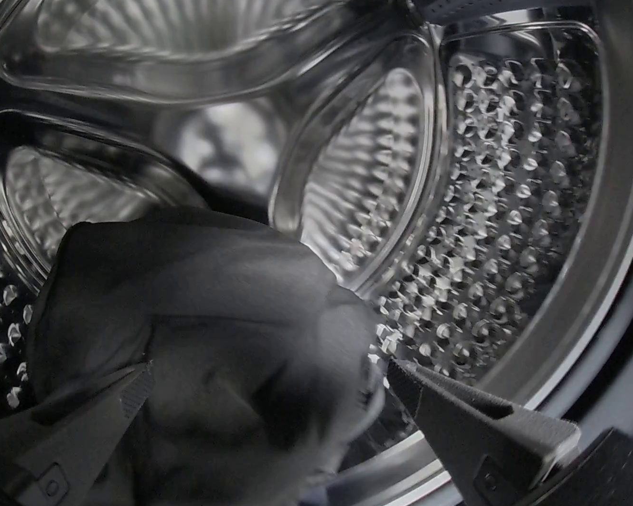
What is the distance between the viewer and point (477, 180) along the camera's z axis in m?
0.251

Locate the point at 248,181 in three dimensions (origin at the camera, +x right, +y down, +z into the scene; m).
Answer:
(-0.050, -0.054, 0.175)

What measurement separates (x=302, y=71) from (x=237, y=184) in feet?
0.330

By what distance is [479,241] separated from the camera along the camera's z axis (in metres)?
0.251

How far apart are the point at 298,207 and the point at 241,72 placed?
0.373ft

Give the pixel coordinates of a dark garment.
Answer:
[219,305]

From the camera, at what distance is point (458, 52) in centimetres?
20.9

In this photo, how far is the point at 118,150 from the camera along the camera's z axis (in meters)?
0.137

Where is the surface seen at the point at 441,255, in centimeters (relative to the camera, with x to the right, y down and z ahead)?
(15.1, 0.4, 29.1)

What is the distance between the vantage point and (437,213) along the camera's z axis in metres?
0.304

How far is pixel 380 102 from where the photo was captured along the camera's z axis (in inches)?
9.00

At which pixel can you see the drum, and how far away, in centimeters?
(208,19), 12.0 centimeters

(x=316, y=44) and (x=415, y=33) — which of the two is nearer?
(x=316, y=44)

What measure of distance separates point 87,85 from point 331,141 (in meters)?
0.200

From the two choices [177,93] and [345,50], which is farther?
[345,50]

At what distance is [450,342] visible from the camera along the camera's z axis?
0.803 feet

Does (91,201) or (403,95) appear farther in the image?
(403,95)

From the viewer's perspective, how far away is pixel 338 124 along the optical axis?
19.7cm

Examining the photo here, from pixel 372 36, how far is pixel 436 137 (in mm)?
143
